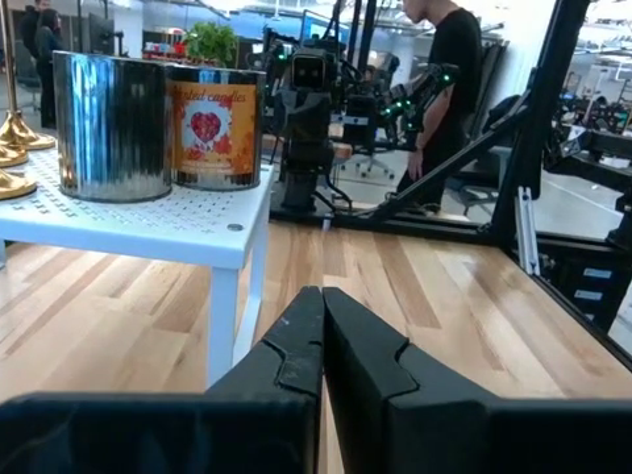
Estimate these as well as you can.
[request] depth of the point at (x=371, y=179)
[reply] about 3433 mm
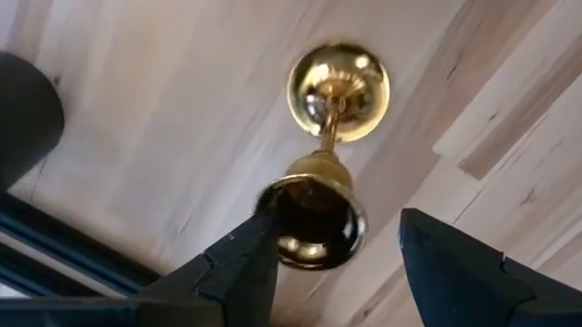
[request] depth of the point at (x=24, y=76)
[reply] about 252 mm
